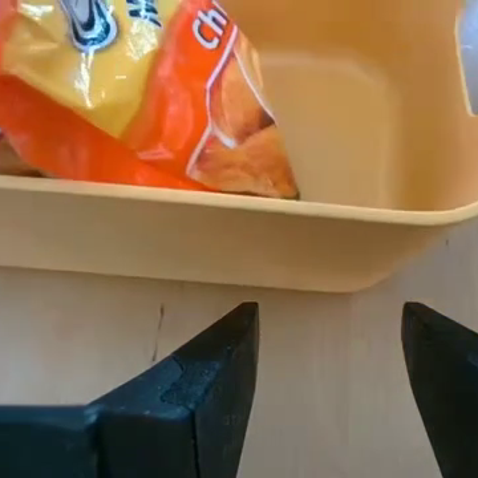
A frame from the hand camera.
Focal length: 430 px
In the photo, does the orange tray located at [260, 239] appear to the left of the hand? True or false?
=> True.
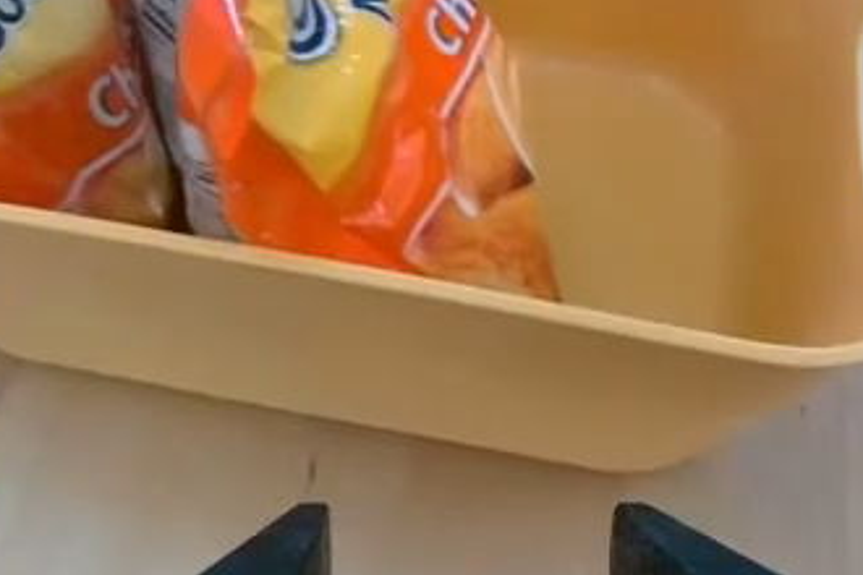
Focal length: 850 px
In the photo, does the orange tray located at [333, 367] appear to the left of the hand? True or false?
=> True.
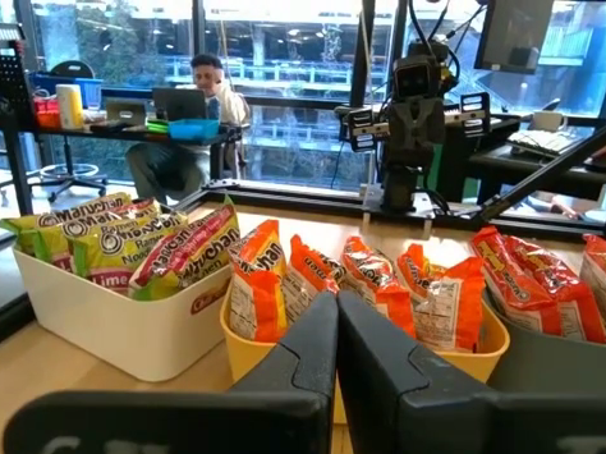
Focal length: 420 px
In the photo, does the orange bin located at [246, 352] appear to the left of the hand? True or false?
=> True.
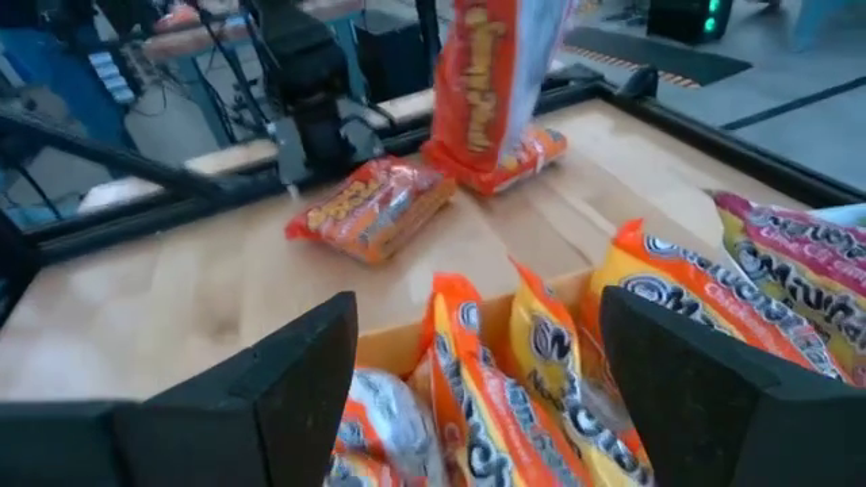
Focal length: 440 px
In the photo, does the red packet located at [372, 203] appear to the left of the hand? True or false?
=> True.
